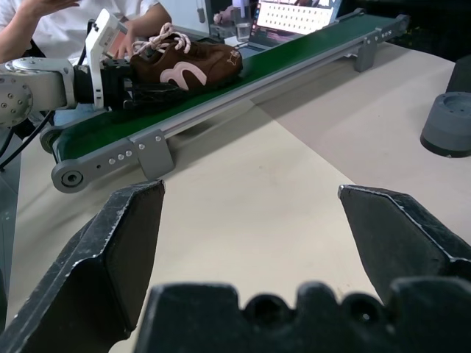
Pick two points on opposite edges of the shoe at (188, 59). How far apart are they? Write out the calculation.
Real size ≈ 15.1 cm
Endpoints: (134, 49), (241, 69)
Size in the image = √((241 − 134)² + (69 − 49)²) = 109 px
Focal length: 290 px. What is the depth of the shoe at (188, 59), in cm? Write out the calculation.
Depth = focal length × real size ÷ size in the image = 290 × 15.1 ÷ 109 = 40.2 cm
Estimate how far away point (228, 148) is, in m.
0.444
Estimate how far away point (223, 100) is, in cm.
39.9
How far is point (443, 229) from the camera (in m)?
0.065
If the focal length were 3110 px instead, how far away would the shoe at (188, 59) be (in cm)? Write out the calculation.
Depth = focal length × real size ÷ size in the image = 3110 × 15.1 ÷ 109 = 430.8 cm
